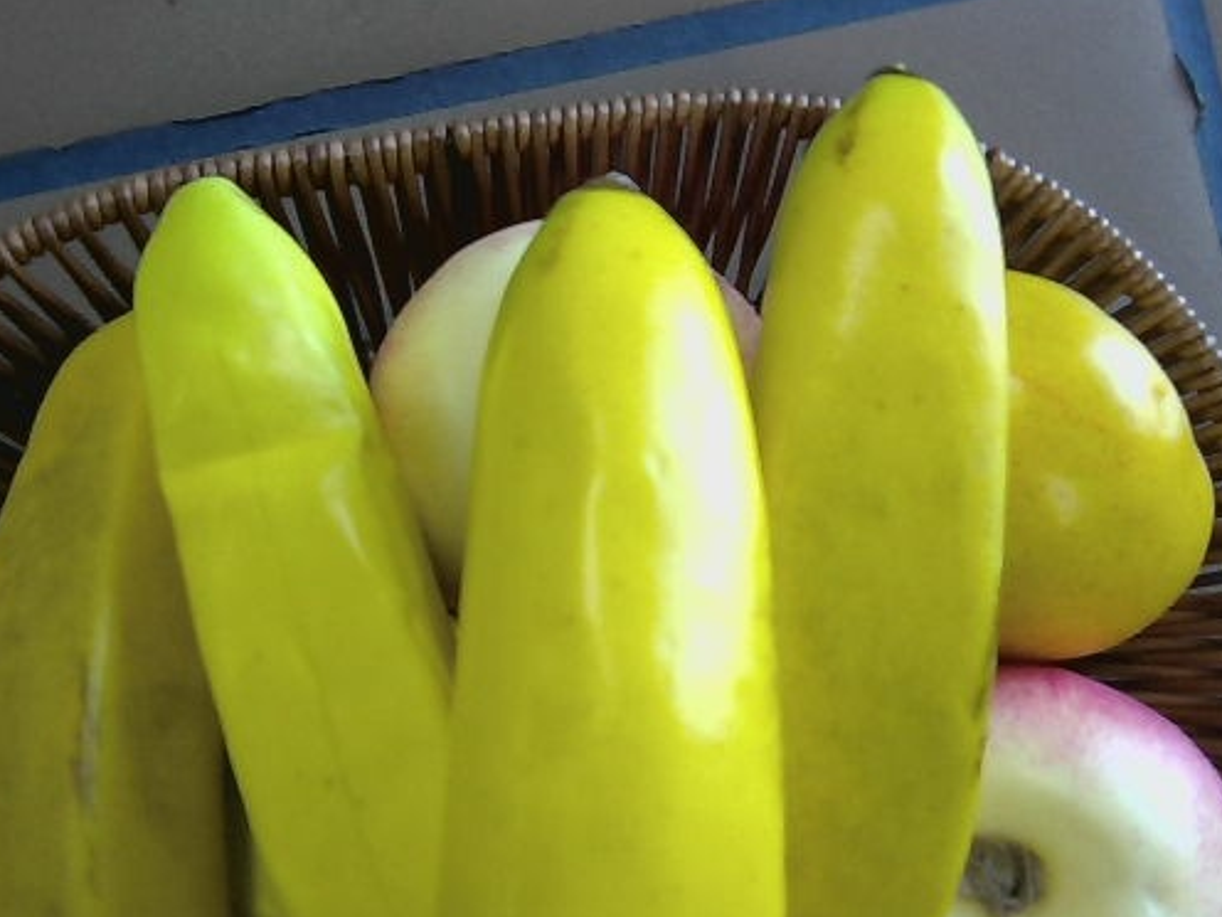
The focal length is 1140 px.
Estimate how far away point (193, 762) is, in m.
0.171
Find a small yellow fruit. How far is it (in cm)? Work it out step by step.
Pixel: (1107, 476)
Edges: (1104, 648), (1111, 318)
Size in the image = √((1111 - 1104)² + (648 - 318)²) = 330 px
True size ≈ 5.9 cm
Depth = focal length × true size / size in the image = 1140 × 5.9 / 330 = 20.4 cm
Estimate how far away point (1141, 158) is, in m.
0.272
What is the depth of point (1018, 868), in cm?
18.3
